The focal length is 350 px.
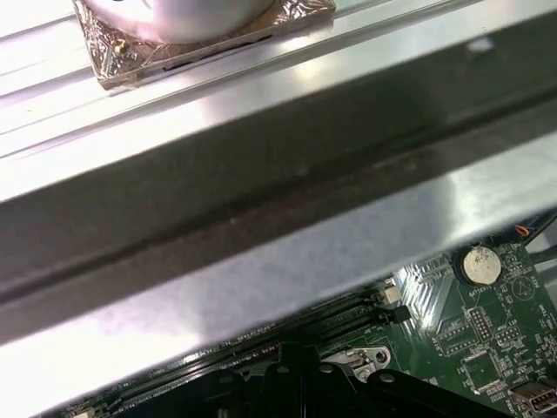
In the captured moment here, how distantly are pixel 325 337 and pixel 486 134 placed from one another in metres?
0.156

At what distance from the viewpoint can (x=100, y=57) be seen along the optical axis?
0.215 metres

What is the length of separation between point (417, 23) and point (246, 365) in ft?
0.777

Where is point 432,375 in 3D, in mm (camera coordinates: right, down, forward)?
(79, 83, 174)

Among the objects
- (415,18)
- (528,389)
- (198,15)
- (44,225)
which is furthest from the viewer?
(415,18)

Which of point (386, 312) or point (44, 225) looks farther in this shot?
point (386, 312)

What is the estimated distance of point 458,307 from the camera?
0.180 m

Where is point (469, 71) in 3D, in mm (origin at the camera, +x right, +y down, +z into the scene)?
(20, -14, 35)

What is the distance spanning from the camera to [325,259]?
0.032m

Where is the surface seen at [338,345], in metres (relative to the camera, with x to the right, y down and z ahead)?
(0.031, 0.067, 0.173)

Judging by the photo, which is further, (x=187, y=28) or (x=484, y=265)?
(x=187, y=28)

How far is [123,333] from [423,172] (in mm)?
32

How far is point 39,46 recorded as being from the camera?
22.6 cm

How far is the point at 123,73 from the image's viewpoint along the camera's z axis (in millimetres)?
214

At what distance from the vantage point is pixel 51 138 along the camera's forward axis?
0.698 ft

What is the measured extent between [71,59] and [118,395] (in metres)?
0.207

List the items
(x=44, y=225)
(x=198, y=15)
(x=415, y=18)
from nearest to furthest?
1. (x=44, y=225)
2. (x=198, y=15)
3. (x=415, y=18)

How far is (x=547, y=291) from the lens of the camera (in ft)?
0.645

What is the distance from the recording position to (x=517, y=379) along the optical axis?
17.4 centimetres

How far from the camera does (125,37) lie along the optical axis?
21.6cm

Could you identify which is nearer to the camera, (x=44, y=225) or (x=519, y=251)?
(x=44, y=225)

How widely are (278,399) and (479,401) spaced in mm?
142
